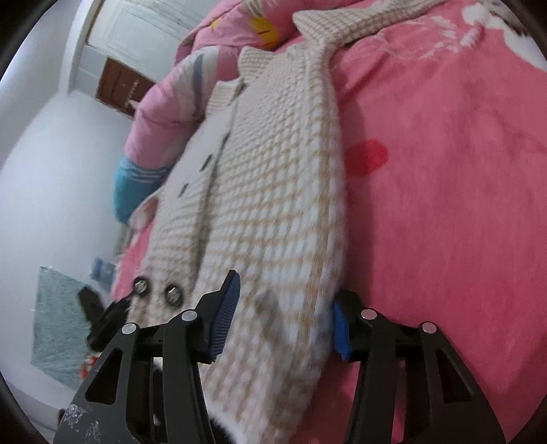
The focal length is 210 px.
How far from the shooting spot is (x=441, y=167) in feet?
0.273

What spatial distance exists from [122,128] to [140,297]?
3010 millimetres

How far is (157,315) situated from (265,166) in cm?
20.3

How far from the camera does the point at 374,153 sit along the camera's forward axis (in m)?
0.120

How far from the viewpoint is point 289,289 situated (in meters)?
0.105

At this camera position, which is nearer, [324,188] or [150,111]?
[324,188]

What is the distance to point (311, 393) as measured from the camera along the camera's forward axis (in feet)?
0.260

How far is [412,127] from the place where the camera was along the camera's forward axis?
0.341 feet

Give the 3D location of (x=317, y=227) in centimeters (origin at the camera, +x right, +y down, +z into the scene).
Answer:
(1.9, 0.2, 10.4)

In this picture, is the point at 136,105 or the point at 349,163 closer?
the point at 349,163

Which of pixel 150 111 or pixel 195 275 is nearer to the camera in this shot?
pixel 195 275

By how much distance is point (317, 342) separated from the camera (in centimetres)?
8.5

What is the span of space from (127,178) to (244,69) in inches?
25.17

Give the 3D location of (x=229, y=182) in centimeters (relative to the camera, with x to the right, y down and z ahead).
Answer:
(-5.0, -4.3, 20.9)

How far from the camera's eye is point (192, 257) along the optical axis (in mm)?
206

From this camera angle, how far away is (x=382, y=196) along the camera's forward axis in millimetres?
106

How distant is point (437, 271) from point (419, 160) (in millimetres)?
62
